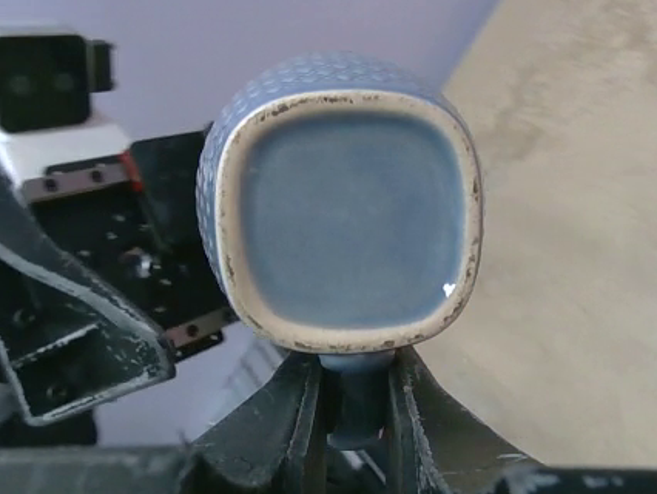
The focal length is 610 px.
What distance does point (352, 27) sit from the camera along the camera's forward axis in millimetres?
678

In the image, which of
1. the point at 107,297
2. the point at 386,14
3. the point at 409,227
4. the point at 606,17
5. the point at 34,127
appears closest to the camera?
the point at 409,227

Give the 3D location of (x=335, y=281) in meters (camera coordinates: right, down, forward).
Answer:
(0.001, 0.006, 0.096)

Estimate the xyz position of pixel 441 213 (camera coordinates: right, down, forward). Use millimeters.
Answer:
(18, -5, 94)

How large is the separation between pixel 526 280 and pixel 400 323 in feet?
1.471

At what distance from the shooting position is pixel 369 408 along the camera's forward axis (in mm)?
121

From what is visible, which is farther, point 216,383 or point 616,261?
point 216,383

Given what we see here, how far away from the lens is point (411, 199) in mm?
94

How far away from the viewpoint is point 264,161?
9.2cm

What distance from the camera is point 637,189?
18.63 inches

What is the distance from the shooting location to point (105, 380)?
208 mm

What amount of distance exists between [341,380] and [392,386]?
0.042 ft

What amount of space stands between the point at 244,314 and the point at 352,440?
0.045 metres

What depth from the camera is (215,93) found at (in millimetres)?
644

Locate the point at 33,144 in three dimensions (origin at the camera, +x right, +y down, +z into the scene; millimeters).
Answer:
(-124, -43, 264)

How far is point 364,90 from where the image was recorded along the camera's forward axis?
0.296ft

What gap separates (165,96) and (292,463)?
603 mm

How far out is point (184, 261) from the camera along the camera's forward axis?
10.98 inches

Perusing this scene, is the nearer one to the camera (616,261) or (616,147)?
(616,261)

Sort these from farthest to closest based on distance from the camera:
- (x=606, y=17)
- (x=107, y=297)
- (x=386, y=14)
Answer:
(x=386, y=14) → (x=606, y=17) → (x=107, y=297)

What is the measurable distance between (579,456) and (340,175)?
15.88 inches

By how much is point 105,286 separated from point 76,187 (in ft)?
0.232
